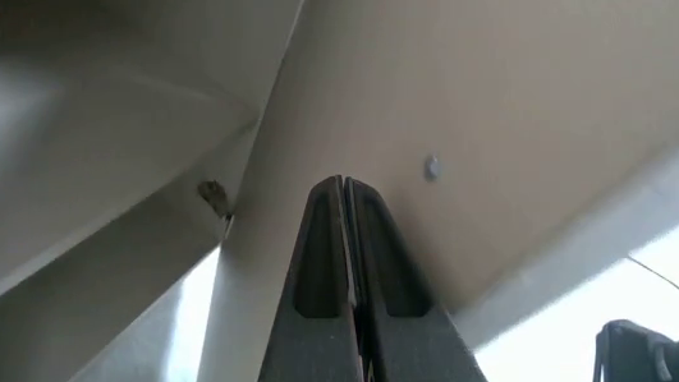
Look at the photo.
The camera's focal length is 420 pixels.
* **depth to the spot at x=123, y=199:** 37.7 cm.
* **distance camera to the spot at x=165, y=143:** 43.9 cm.
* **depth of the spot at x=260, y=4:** 42.9 cm.
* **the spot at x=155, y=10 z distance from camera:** 49.1 cm.
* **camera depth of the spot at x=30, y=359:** 47.4 cm.
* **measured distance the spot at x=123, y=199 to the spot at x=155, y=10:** 25.2 cm.
